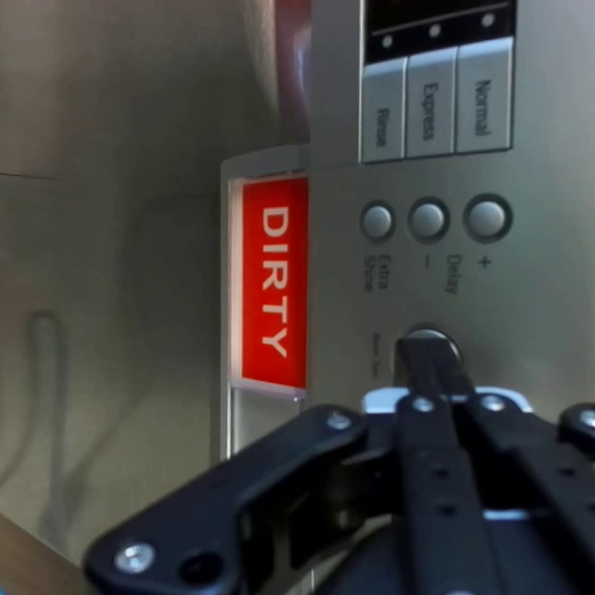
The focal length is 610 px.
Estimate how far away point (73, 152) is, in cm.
34.9
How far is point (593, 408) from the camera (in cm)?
12.2
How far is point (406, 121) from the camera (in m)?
0.18
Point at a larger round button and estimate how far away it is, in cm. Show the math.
Location: (428, 220)
Edge pixels: (428, 200), (428, 240)
Apparent span = 240 − 200 = 40 px
True span ≈ 1.2 cm
Distance from the camera = focal length × true span / apparent span = 610 × 1.2 / 40 = 18.3 cm
